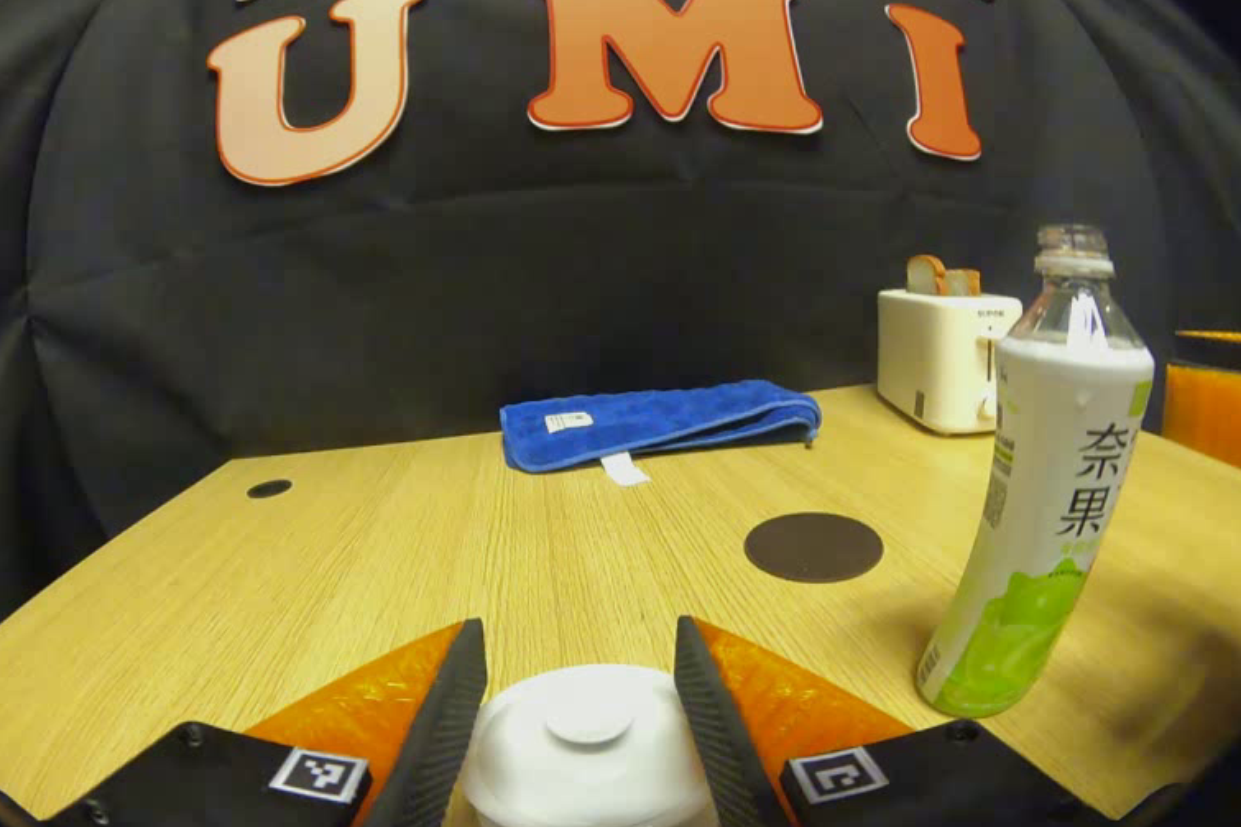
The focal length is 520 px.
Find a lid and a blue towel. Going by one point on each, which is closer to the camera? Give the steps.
Lid: pixel (584, 781), depth ≈ 10.0 cm
Blue towel: pixel (562, 431), depth ≈ 58.1 cm
Depths: 10.0 < 58.1
Answer: lid
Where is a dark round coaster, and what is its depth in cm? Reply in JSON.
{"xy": [811, 546], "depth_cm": 32.0}
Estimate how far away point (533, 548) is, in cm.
38.0
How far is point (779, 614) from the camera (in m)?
0.26
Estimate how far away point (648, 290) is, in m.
0.60
